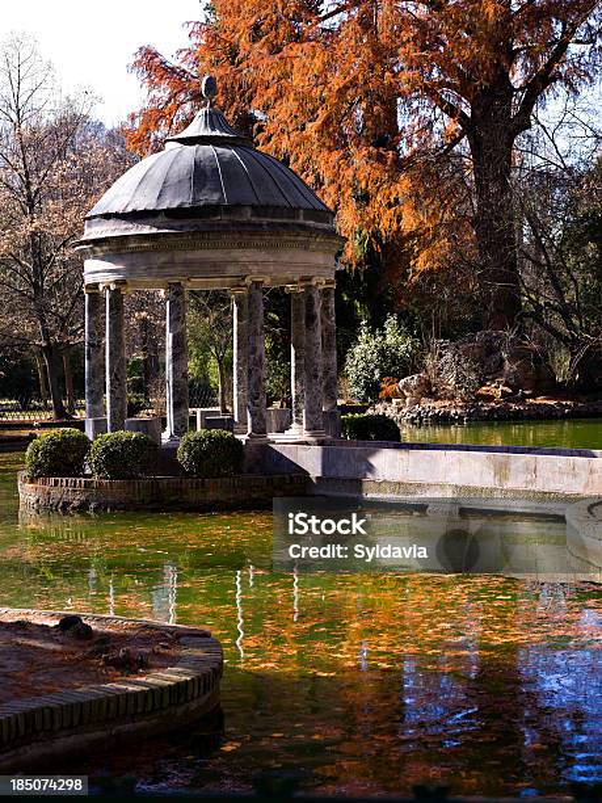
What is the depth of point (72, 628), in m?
9.484
